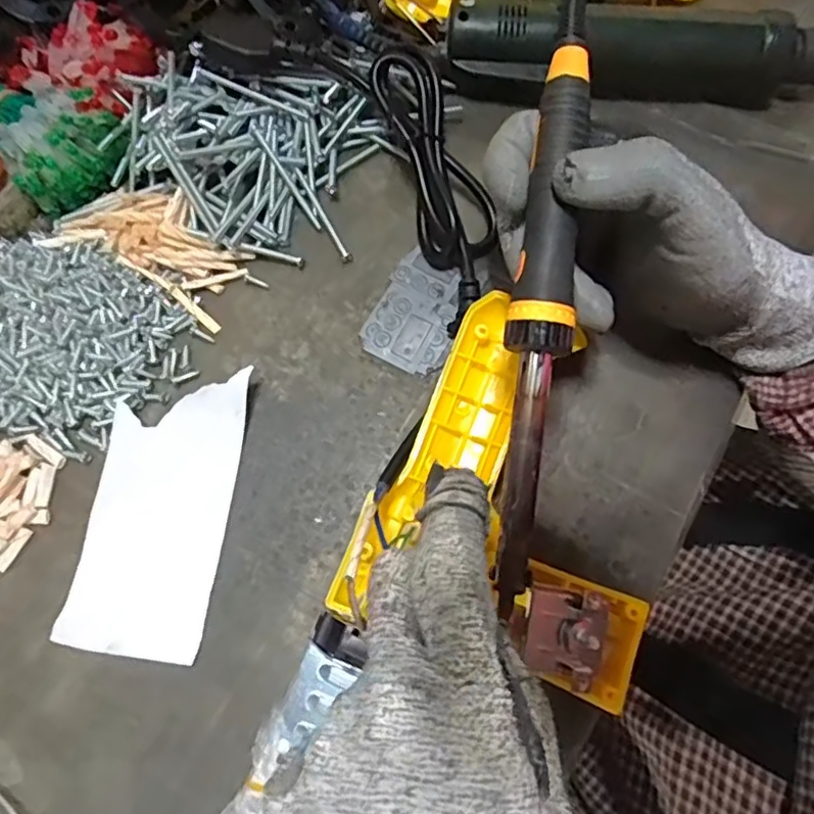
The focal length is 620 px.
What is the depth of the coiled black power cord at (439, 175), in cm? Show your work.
Edge pixels: (394, 48), (474, 302)
Real size ≈ 13.7 cm
Size in pixels = √((474 − 394)² + (302 − 48)²) = 266 px
Distance = focal length × real size / size in pixels = 620 × 13.7 / 266 = 31.9 cm
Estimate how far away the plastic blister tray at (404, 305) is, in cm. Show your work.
Edge pixels: (454, 270), (398, 370)
Real size ≈ 5.8 cm
Size in pixels = √((454 − 398)² + (370 − 270)²) = 115 px
Distance = focal length × real size / size in pixels = 620 × 5.8 / 115 = 31.3 cm
